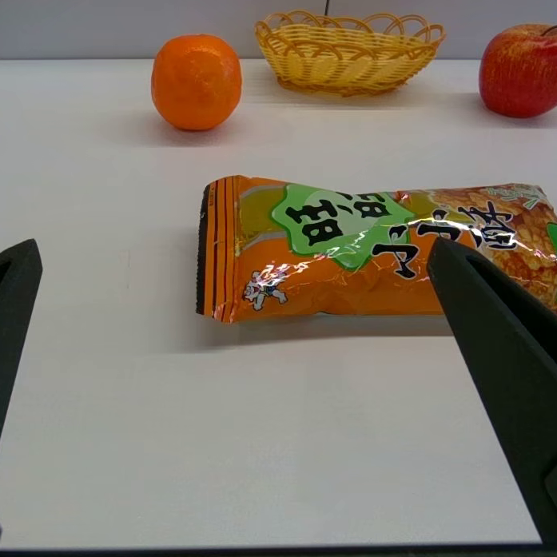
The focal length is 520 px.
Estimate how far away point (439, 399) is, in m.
0.241
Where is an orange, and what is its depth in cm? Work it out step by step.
Location: (196, 81)
Opposite edges: (196, 34), (196, 131)
Size in pixels = 131 - 34 = 97 px
Actual size ≈ 7.5 cm
Depth = focal length · actual size / size in pixels = 520 · 7.5 / 97 = 40.2 cm
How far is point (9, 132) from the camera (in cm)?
45.3
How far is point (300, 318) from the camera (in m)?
0.280
